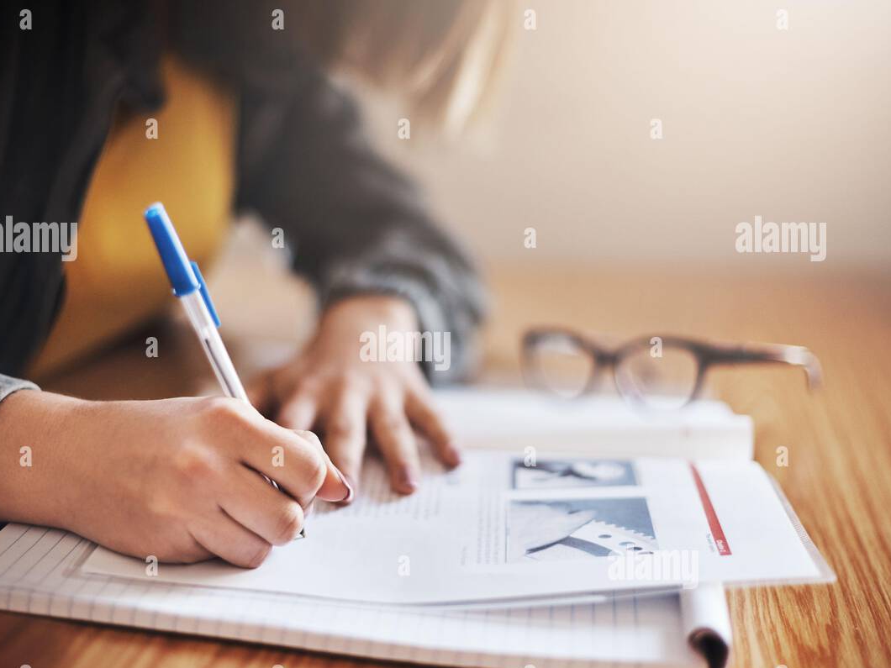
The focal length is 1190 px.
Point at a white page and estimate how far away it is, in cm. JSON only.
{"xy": [526, 538], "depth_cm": 44.3}
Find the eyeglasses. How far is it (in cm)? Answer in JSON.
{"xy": [645, 365], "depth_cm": 72.6}
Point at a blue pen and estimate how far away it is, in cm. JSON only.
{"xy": [196, 304], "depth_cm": 45.5}
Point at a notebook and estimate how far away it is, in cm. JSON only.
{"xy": [413, 632], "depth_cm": 39.2}
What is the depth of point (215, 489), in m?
0.41
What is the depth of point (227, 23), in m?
0.65
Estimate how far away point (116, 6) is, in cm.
56.1
